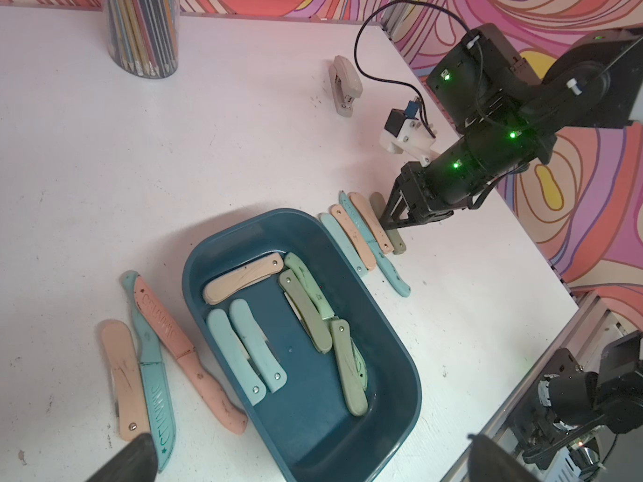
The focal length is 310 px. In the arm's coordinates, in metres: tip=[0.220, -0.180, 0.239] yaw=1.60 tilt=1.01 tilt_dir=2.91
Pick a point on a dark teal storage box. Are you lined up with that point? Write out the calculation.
Dark teal storage box: at (309, 435)
Spot straight below the gripper: (210, 451)
Error right in the picture ≈ 0.092 m
Error up in the picture ≈ 0.013 m
Picture right, in the arm's axes = (cos(yaw), sin(yaw)) = (cos(1.60), sin(1.60)) = (-0.029, 1.000)
Picture up, in the arm's axes = (-sin(yaw), cos(yaw)) = (-1.000, -0.029)
Move = error right × picture right + error up × picture up = 0.092 × (-0.029, 1.000) + 0.013 × (-1.000, -0.029) = (-0.016, 0.092) m
New position = tip + move = (0.220, -0.180) + (-0.016, 0.092) = (0.204, -0.088) m
Length of the move = √((-0.016)² + 0.092²) = 0.093 m
Lined up (within 0.02 m)? 0.093 ≥ 0.02, so no
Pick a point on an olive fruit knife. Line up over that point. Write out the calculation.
Olive fruit knife: at (397, 239)
Spot straight below the gripper: (210, 451)
Error right in the picture ≈ 0.225 m
Error up in the picture ≈ 0.255 m
Picture right, in the arm's axes = (cos(yaw), sin(yaw)) = (cos(1.60), sin(1.60)) = (-0.029, 1.000)
Picture up, in the arm's axes = (-sin(yaw), cos(yaw)) = (-1.000, -0.029)
Move = error right × picture right + error up × picture up = 0.225 × (-0.029, 1.000) + 0.255 × (-1.000, -0.029) = (-0.262, 0.218) m
New position = tip + move = (0.220, -0.180) + (-0.262, 0.218) = (-0.042, 0.038) m
Length of the move = √((-0.262)² + 0.218²) = 0.341 m
Lined up before moving (within 0.02 m)? 0.341 ≥ 0.02, so no
